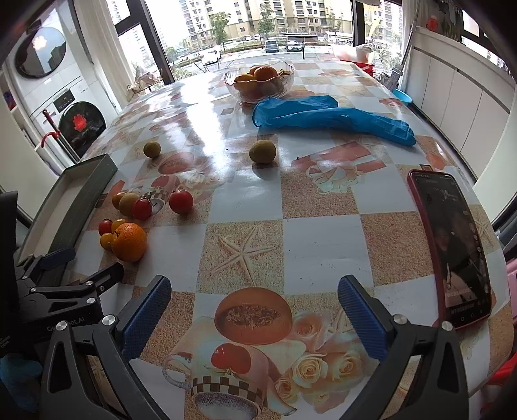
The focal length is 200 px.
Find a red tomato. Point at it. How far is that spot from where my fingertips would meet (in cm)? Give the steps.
Where the fingertips would meet: pixel (254, 275), depth ≈ 12.9 cm
Red tomato: pixel (180, 200), depth ≈ 17.1 cm
Ahead = object depth - fingertip depth = 17.1 - 12.9 = 4.2 cm
Right of the fingertips ≈ -6.7 cm
Down from the fingertips ≈ -5.5 cm
Distance = √(ahead² + right² + down²) = √(4.2² + (-6.7)² + (-5.5)²) = 9.6 cm
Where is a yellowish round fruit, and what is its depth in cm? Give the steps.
Pixel: (262, 152)
Edges: (250, 149), (276, 154)
Size in pixels = √((276 - 250)² + (154 - 149)²) = 26 px
Physical size ≈ 2.6 cm
Depth = focal length × physical size / size in pixels = 200 × 2.6 / 26 = 20.0 cm
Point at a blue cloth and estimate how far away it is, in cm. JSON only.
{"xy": [311, 111], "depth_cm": 20.9}
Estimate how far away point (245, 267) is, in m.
0.14
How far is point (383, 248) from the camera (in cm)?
13.0
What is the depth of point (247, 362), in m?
0.10
